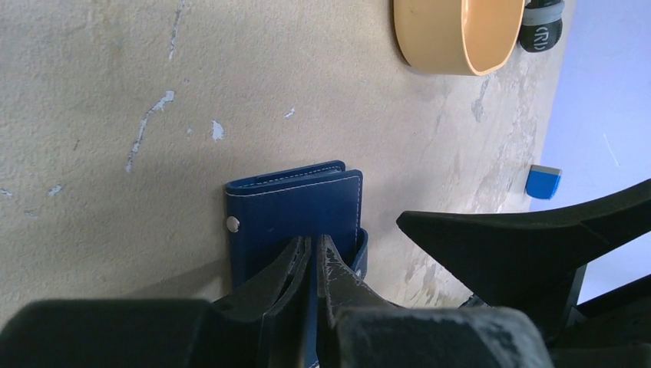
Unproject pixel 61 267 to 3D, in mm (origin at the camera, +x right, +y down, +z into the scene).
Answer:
(-81, 24, 99)

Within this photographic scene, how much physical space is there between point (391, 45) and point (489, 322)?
0.190 metres

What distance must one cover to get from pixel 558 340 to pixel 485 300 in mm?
59

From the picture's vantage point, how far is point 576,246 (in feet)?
0.479

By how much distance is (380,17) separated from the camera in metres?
0.181

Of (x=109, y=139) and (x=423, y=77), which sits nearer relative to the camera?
(x=109, y=139)

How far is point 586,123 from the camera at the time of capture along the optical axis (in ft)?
1.793

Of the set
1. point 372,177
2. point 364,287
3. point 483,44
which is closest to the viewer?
point 364,287

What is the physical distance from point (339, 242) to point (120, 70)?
120 millimetres

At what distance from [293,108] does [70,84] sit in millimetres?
82

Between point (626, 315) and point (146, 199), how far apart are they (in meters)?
0.171

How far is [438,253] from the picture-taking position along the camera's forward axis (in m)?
0.196

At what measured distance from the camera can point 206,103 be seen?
0.121 meters

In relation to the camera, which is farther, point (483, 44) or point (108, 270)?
point (483, 44)

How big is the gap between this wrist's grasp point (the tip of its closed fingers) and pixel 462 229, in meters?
0.085

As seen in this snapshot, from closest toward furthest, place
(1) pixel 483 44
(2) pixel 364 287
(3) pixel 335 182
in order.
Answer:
(2) pixel 364 287 → (3) pixel 335 182 → (1) pixel 483 44

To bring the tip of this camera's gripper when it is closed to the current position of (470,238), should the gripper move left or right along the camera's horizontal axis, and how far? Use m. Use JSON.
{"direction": "right", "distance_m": 0.083}

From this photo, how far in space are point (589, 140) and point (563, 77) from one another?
11.5 centimetres

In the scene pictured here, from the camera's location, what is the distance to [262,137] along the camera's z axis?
14.2 centimetres

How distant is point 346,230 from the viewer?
0.174 m

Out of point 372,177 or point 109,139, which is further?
point 372,177

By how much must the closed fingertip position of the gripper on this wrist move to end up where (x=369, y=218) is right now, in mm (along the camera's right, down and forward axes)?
(34, -5, 69)

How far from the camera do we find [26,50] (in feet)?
0.273

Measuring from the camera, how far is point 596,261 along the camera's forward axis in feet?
1.863

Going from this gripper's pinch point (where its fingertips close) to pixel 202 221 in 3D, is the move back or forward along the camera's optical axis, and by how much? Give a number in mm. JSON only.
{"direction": "back", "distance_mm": 19}

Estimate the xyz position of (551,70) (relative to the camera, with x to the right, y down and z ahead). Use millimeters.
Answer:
(339, -178, 500)

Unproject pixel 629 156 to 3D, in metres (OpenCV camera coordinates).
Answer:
(0.473, -0.049, 0.515)
